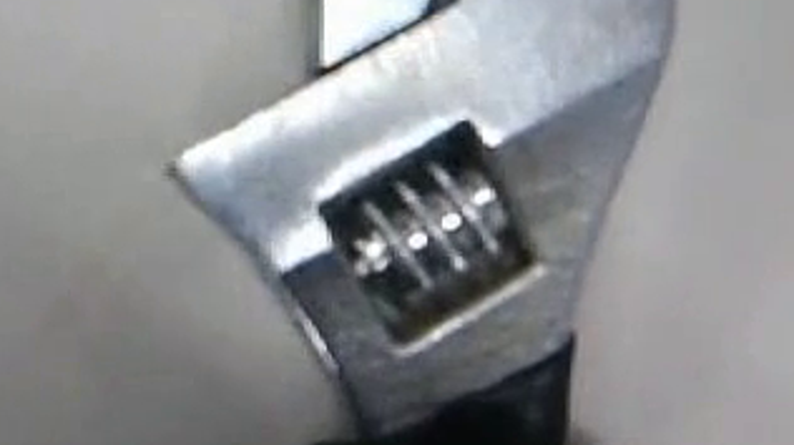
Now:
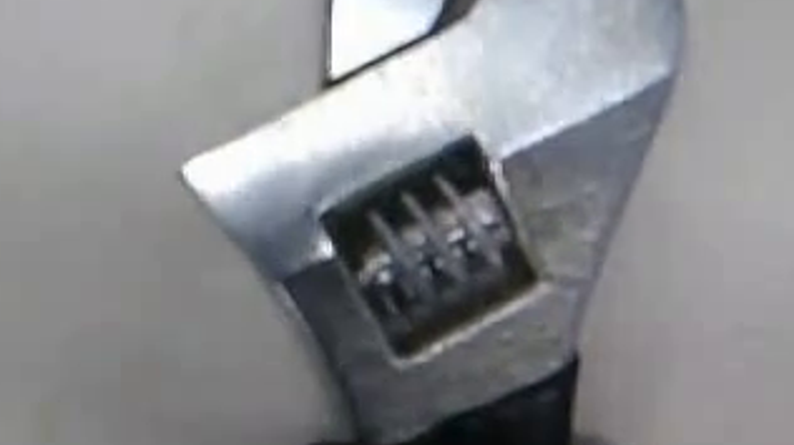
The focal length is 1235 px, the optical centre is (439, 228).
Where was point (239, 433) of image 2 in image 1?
[287, 353]
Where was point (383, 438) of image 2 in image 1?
moved
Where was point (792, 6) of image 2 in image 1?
out of view
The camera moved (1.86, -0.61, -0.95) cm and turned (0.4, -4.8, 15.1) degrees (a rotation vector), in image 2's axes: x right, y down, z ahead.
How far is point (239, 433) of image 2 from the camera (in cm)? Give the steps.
Same point in image 1: (287, 353)
Lens distortion: small
With the camera's turn undone = (287, 353) rotated by (-0.4, 4.8, -15.1) degrees = (429, 383)
Shift in x = 429 - 239 = 190 px
Pixels from centre = 429 - 439 = -10 px
Depth = (focal length * move right - pixels from centre * move ahead) / shift = (1235 * 1.86 - (-10) * (-0.95)) / 190 = (2297.1 - 9.5) / 190 = 2287.6 / 190 = 12.0 cm
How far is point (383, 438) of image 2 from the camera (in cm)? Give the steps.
Same point in image 1: it moved, so can't triangulate
Depth ~ 11.8 cm
